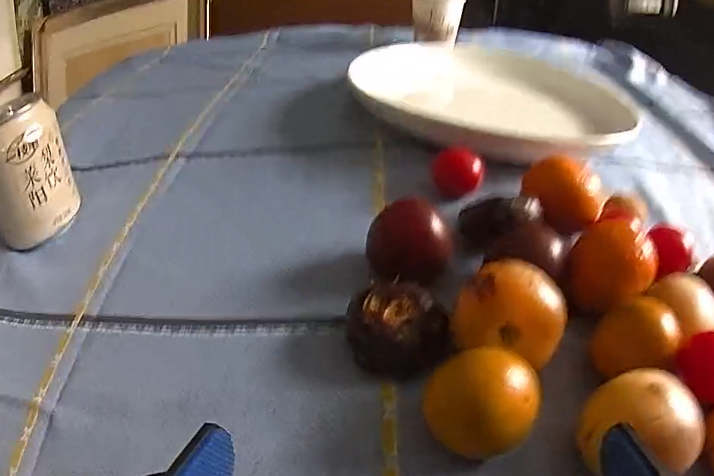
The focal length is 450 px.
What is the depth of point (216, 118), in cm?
34.8
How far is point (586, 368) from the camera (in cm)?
18.4
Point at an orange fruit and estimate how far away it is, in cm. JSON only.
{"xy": [481, 403], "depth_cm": 13.7}
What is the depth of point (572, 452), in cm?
15.3
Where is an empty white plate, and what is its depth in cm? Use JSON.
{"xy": [496, 104], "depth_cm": 39.6}
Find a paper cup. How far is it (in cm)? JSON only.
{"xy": [438, 14], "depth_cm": 49.2}
